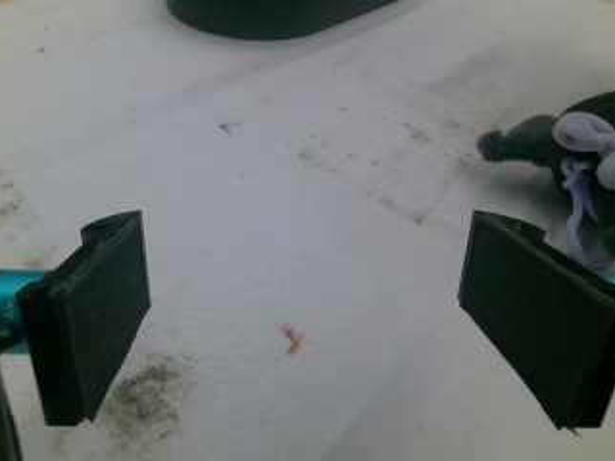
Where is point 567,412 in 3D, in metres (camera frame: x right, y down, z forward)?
(0.045, 0.031, 0.077)

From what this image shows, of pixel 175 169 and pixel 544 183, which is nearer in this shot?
pixel 175 169

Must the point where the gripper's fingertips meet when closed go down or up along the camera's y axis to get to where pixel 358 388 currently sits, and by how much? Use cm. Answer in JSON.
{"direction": "down", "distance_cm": 4.8}

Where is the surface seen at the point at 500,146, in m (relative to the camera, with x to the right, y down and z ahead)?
(0.100, -0.044, 0.229)

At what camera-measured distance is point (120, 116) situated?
234 mm

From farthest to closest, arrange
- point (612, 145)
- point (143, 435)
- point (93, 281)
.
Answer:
point (612, 145), point (143, 435), point (93, 281)

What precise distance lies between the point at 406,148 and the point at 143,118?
0.158 metres

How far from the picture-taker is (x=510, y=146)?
226mm

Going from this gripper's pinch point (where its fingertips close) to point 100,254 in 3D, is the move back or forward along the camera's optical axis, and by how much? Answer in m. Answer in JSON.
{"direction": "back", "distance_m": 0.036}

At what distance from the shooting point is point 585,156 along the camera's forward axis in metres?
0.210

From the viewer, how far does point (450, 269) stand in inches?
7.54

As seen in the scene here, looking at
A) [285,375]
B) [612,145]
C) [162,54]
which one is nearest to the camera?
[285,375]

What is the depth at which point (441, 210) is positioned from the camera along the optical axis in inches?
8.68

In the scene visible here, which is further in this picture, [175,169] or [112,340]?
[175,169]

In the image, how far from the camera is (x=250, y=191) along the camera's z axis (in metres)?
0.207

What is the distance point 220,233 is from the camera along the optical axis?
18.3cm

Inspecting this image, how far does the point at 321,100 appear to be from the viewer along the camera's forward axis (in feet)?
0.934

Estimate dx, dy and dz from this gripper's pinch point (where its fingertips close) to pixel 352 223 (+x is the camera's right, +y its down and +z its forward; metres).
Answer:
(0.022, -0.010, 0.089)

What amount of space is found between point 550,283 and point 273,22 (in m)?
0.298

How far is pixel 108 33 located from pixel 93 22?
0.087ft

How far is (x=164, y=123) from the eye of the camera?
0.774ft

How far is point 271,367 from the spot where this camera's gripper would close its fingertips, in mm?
52

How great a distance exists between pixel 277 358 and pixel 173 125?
6.06 inches

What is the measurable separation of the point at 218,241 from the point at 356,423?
9.1 centimetres

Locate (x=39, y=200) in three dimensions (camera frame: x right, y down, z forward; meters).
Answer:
(-0.122, -0.014, 0.177)

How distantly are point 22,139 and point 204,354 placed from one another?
0.528ft

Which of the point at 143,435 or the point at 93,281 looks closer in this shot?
the point at 93,281
